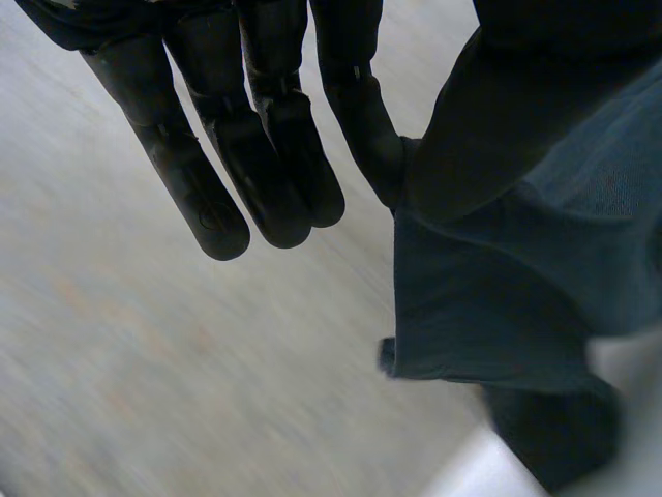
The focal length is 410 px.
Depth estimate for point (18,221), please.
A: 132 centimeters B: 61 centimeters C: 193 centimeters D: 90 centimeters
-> B: 61 centimeters
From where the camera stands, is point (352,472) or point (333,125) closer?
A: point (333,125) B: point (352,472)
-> B: point (352,472)
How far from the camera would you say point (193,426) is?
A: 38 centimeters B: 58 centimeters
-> B: 58 centimeters
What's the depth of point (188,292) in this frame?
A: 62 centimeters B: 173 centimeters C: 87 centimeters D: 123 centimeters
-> A: 62 centimeters
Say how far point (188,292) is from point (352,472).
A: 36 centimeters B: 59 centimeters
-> A: 36 centimeters
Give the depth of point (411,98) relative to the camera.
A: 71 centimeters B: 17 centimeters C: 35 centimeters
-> A: 71 centimeters
